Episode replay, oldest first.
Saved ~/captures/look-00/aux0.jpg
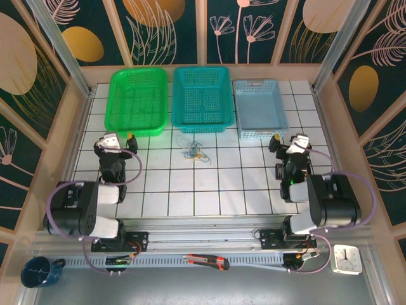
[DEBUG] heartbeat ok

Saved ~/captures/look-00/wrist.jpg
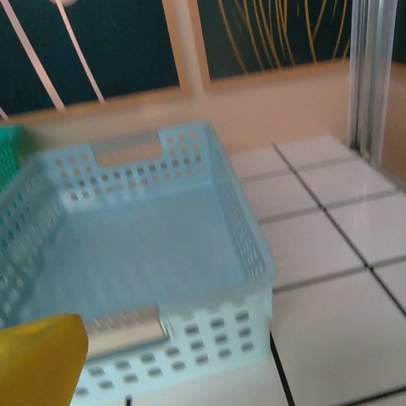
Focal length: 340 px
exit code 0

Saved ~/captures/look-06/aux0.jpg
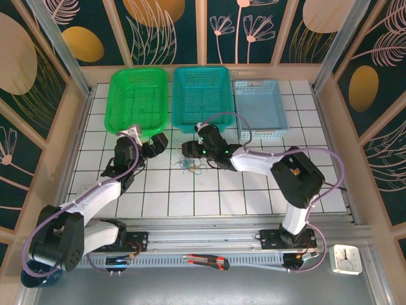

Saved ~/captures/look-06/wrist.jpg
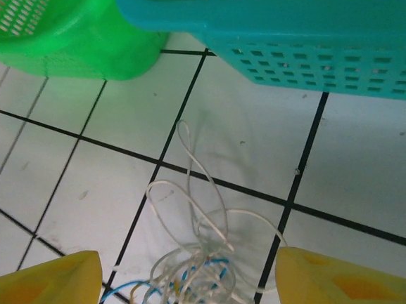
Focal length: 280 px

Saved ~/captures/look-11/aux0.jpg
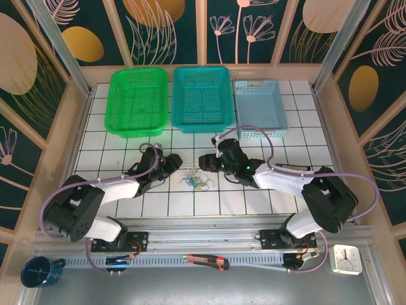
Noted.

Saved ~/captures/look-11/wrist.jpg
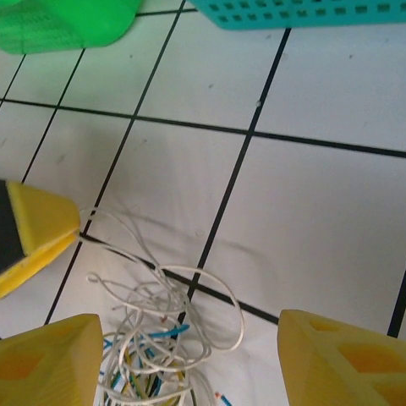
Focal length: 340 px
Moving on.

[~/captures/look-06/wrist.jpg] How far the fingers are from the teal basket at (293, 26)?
about 8.2 centimeters

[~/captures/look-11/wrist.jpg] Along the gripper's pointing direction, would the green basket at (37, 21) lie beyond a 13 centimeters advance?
yes

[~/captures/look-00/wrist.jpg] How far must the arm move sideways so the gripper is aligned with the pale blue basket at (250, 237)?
0.3 centimeters to the right

